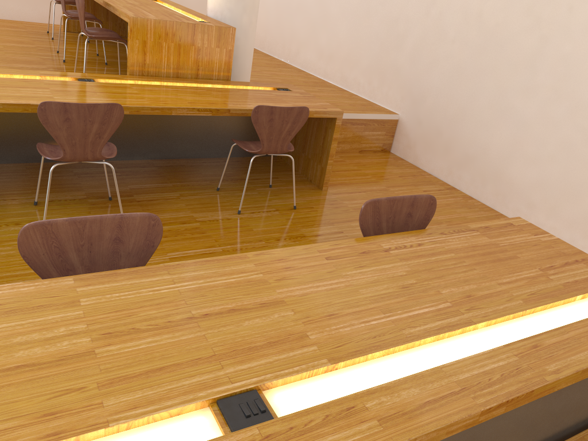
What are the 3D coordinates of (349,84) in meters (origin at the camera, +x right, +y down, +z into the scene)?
(0.60, -1.46, 5.48)

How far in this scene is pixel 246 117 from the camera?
13.2 feet

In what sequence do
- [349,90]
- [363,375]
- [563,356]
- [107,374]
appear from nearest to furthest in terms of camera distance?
[107,374] < [363,375] < [563,356] < [349,90]

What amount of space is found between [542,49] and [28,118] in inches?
138

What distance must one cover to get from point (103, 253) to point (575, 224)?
3.18 meters

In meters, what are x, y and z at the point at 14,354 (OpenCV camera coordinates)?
(-0.58, 0.28, 1.05)

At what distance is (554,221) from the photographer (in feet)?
11.8

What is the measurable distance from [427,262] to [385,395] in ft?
2.26

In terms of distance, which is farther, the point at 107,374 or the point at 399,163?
the point at 399,163

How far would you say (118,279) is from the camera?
1.34 meters

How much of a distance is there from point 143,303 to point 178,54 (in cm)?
274

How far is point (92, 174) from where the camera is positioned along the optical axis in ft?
11.1

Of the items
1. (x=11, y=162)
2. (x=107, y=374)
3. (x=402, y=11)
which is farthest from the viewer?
(x=402, y=11)

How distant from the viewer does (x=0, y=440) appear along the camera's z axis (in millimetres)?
874

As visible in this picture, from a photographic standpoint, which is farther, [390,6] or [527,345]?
[390,6]

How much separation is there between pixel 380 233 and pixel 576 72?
2.32 m

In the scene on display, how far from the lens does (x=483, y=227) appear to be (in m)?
2.07

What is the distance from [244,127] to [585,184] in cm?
248

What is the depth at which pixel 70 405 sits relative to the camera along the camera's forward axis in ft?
3.15

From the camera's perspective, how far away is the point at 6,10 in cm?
601

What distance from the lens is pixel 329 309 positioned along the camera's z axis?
1.38 meters

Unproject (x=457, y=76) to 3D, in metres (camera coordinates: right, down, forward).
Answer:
(1.36, -1.20, 4.23)

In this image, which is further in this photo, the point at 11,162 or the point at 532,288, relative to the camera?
the point at 11,162
